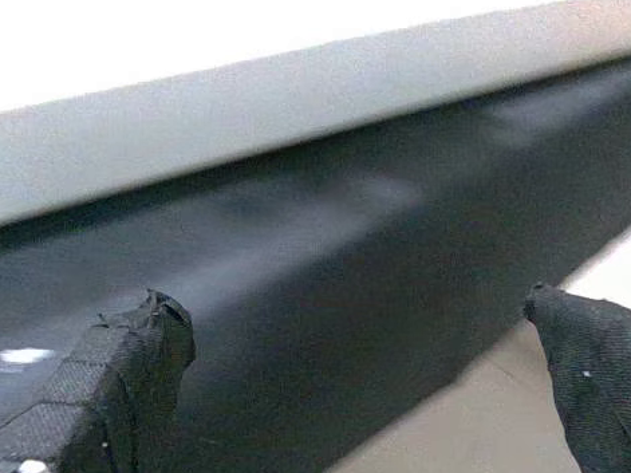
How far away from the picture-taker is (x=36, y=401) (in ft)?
0.219

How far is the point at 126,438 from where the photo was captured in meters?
0.074

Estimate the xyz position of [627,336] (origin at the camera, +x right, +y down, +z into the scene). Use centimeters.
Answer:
(4.4, 1.4, 7.5)

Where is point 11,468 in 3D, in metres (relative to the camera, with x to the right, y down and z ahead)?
(-0.033, 0.025, 0.059)

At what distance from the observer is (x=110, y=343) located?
0.076m

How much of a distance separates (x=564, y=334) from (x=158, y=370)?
0.066m

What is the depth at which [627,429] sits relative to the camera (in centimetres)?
7.1

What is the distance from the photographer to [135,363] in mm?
77

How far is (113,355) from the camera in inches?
2.89

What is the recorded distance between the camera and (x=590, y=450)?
80mm

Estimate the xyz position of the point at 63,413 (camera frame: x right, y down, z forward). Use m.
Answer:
(-0.030, 0.021, 0.064)

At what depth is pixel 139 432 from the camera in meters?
0.078

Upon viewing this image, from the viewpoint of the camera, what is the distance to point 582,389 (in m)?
0.083
